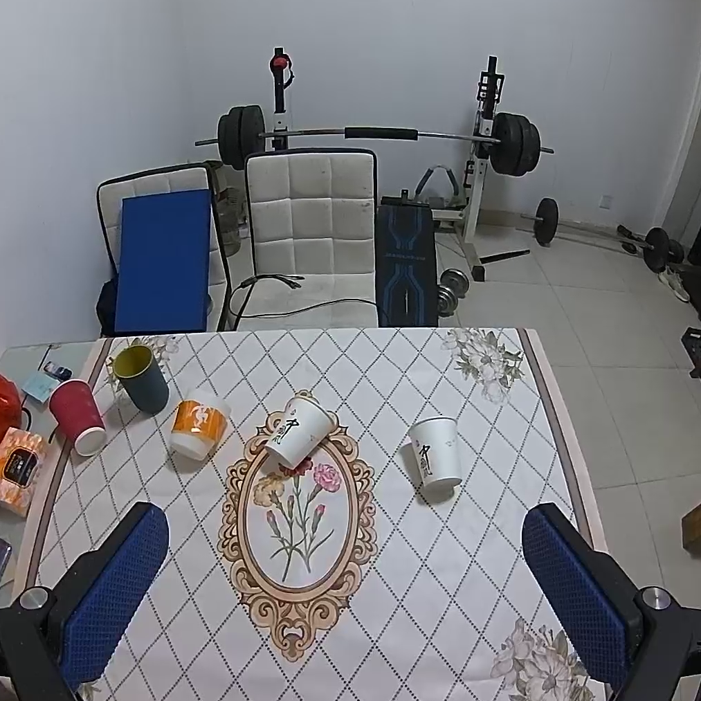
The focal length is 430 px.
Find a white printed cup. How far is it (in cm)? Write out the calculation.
Location: (304, 424)
Endpoints: (272, 457), (320, 406)
Span in pixels = sqrt((320 - 272)**2 + (457 - 406)**2) = 70 px
Actual span ~ 9.4 cm
Distance from the camera = focal length * actual span / span in pixels = 430 * 9.4 / 70 = 57.7 cm
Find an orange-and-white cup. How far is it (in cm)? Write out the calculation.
Location: (200, 424)
Endpoints: (176, 411), (223, 435)
Span in pixels = sqrt((223 - 176)**2 + (435 - 411)**2) = 53 px
Actual span ~ 7.4 cm
Distance from the camera = focal length * actual span / span in pixels = 430 * 7.4 / 53 = 60.0 cm
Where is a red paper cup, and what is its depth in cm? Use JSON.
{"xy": [73, 405], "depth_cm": 57.3}
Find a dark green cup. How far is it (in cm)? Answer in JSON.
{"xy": [138, 371], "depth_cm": 62.1}
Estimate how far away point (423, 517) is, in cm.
54.1
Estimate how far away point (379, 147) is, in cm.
198.4
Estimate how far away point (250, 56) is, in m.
1.554
